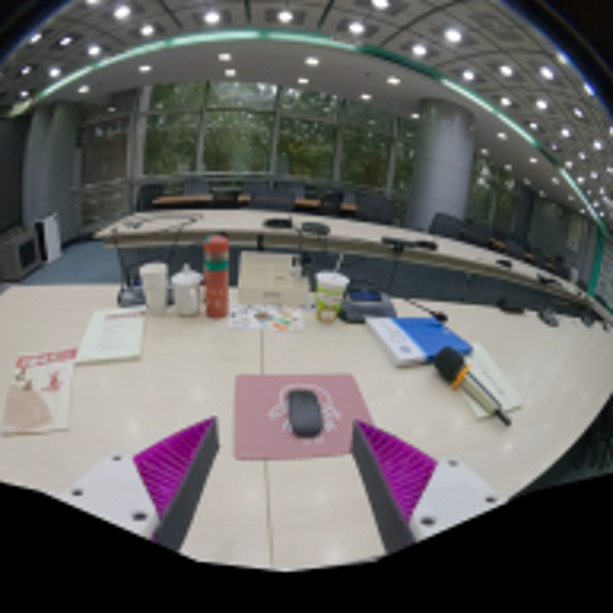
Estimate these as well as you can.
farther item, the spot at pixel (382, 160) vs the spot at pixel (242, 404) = the spot at pixel (382, 160)
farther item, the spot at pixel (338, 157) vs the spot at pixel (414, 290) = the spot at pixel (338, 157)
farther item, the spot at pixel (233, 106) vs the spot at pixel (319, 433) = the spot at pixel (233, 106)
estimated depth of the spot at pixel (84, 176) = 371 cm
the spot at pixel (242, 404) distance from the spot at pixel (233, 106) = 547 cm
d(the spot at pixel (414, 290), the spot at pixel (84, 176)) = 642 cm
